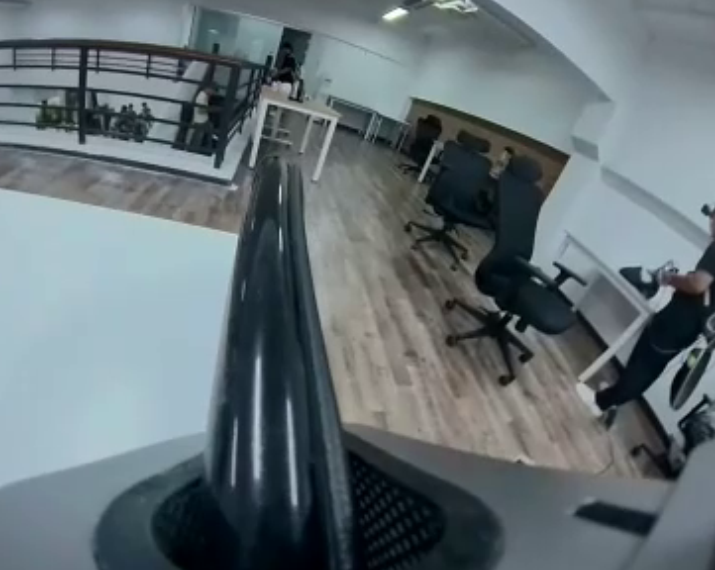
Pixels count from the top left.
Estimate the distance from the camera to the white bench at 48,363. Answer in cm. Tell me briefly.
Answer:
Close to 17 centimeters.
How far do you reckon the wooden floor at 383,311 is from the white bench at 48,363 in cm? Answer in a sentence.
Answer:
That's roughly 166 centimeters.
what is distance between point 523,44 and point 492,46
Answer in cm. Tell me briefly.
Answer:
Estimated: 76 centimeters.
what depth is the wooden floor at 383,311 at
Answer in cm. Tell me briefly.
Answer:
Roughly 177 centimeters from the viewpoint.
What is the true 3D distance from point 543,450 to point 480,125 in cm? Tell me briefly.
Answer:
Looks like 483 centimeters.
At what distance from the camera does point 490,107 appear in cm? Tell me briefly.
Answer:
442 centimeters or so.
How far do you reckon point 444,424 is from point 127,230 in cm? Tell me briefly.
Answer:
roughly 140 centimeters
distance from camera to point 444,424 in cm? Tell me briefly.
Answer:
Roughly 130 centimeters.
